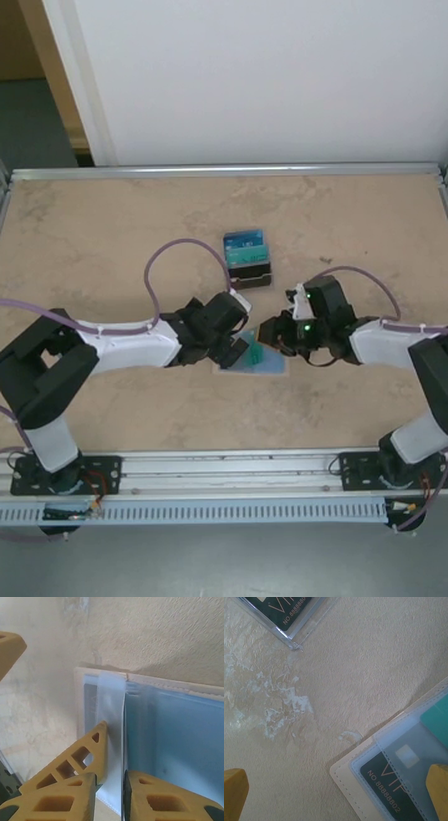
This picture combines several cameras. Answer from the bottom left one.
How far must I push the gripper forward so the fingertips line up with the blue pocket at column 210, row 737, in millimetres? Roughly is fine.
Roughly 8 mm
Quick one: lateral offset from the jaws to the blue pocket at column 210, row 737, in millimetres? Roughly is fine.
Right by 43 mm
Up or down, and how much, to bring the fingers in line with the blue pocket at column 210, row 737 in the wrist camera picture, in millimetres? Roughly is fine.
Up by 17 mm
